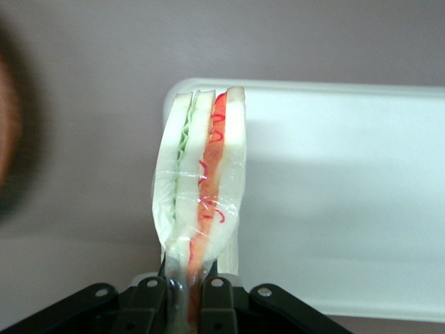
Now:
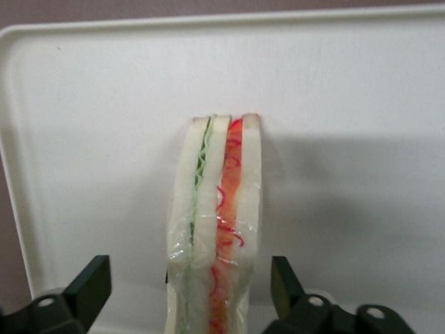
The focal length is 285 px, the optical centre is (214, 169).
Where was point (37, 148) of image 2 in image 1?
hidden
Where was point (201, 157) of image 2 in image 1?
moved
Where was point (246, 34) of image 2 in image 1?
[348, 97]
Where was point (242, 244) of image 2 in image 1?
moved
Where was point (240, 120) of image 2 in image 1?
moved
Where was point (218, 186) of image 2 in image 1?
moved
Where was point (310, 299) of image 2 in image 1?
on the gripper
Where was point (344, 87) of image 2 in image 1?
[404, 132]
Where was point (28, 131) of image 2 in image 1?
hidden
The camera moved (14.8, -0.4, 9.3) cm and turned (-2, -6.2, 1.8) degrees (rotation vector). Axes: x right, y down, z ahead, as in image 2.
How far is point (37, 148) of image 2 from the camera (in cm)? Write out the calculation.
In image 1: hidden, so can't triangulate
Depth by eye ≈ 22.5 cm
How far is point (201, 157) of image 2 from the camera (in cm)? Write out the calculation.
In image 1: it moved, so can't triangulate
Depth by eye ≈ 16.7 cm
